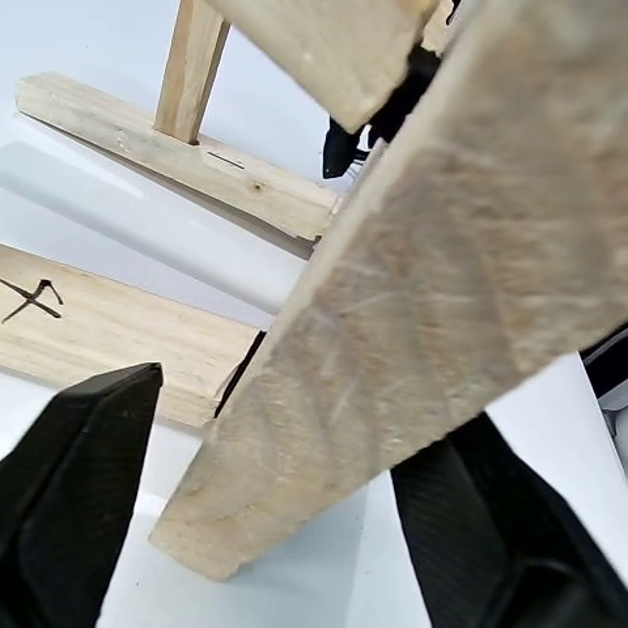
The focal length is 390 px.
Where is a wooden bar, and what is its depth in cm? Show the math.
Position in the image: (202, 29)
Endpoints: (166, 65), (213, 75)
Size in pixels = √((213 - 166)² + (75 - 65)²) = 48 px
Physical size ≈ 2.6 cm
Depth = focal length · physical size / size in pixels = 390 · 2.6 / 48 = 21.1 cm
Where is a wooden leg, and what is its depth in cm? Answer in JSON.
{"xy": [521, 219], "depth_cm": 4.6}
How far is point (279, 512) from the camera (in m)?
0.087
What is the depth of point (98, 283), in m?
0.147
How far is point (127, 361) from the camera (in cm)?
12.8
